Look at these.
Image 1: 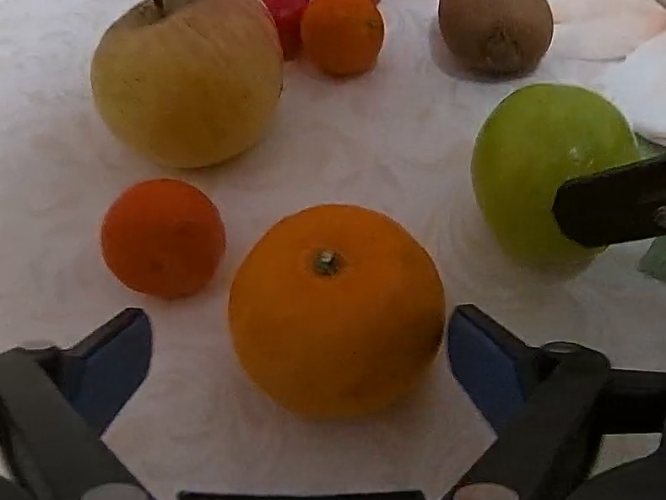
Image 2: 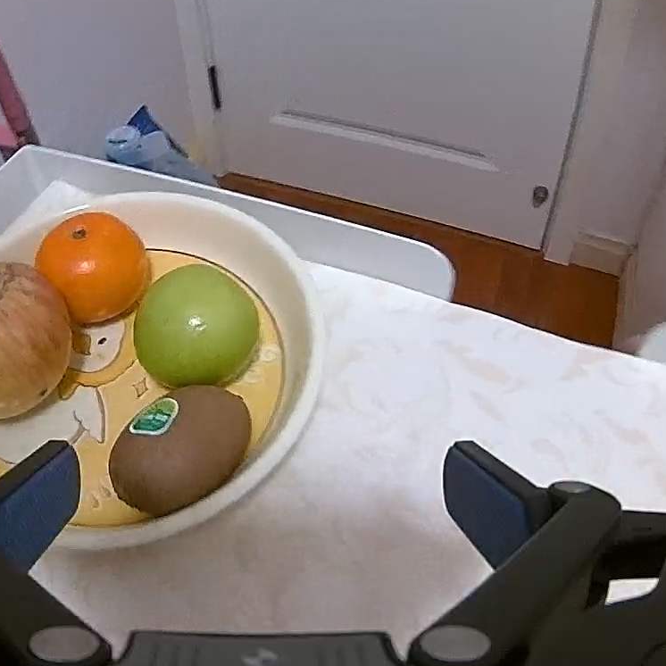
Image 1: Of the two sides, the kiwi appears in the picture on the right.
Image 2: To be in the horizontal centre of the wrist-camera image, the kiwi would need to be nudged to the right.
